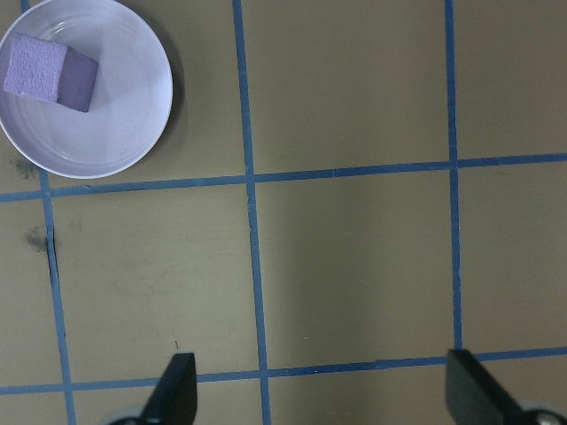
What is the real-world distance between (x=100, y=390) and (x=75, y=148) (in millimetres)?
294

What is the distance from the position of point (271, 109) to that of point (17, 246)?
1.119 ft

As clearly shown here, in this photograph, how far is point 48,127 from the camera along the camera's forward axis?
0.467 meters

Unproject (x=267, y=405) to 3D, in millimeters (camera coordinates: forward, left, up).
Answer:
(503, 26, -241)

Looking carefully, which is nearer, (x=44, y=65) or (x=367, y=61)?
(x=44, y=65)

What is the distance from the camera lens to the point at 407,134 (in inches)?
18.81

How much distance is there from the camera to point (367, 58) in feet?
1.542

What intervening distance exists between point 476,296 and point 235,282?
0.956 ft

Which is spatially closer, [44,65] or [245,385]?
[44,65]

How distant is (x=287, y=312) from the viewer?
493 mm

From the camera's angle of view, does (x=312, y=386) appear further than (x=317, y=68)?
Yes

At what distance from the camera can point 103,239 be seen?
0.483 metres

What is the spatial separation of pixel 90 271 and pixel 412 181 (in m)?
0.395

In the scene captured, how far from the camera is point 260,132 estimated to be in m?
0.475

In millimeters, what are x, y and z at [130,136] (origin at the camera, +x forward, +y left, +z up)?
(472, 182, 84)

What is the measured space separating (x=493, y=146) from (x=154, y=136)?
0.390m

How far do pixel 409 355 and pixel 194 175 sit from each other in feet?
1.110

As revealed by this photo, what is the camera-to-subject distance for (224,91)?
1.546 feet

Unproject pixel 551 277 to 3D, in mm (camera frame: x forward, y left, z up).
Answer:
(495, -319, -82)

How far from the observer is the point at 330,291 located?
492 mm

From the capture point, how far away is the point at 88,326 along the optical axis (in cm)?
49.2
